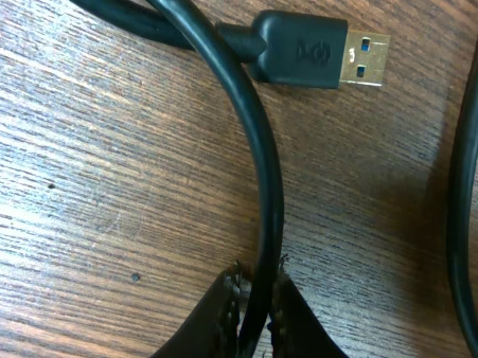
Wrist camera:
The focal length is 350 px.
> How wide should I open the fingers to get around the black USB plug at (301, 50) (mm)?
Roughly 15 millimetres
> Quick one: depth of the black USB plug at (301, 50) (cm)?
Roughly 7.6 centimetres
